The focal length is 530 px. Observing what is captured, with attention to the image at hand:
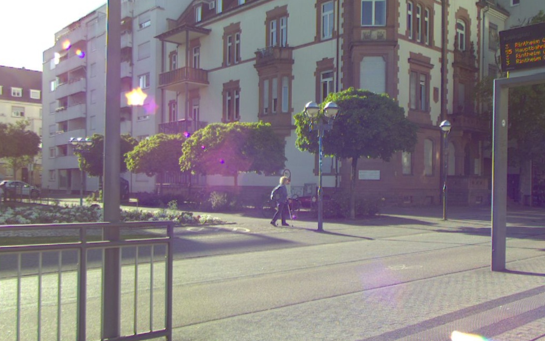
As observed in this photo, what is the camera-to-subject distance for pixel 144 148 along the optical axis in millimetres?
32413

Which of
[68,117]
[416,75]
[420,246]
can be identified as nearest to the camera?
[420,246]

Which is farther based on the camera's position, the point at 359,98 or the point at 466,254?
the point at 359,98

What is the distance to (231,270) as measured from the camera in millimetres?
8312

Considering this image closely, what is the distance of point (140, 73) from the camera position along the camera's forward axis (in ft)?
161

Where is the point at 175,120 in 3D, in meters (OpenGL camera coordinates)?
(-7.45, 3.70, -40.46)

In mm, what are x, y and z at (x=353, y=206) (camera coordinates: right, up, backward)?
(3398, -1467, -22177)

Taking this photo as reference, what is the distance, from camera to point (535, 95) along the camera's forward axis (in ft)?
105

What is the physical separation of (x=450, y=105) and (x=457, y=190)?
536 cm

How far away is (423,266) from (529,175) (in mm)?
30000

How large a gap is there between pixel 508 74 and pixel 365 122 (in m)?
12.3

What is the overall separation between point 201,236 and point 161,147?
783 inches

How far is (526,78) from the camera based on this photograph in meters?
7.77

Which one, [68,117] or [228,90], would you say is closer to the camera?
[228,90]

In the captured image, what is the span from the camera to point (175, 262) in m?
9.63

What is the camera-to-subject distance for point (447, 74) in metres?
33.8

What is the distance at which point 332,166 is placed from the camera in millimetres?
31149

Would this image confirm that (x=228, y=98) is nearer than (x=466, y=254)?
No

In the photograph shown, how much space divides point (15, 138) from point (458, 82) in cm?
2743

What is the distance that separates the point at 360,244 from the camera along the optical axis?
1229cm

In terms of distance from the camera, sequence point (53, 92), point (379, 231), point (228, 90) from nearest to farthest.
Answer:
point (379, 231) → point (228, 90) → point (53, 92)

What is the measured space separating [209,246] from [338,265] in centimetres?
423

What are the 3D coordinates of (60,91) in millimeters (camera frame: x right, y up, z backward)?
(-25256, 9063, -62420)
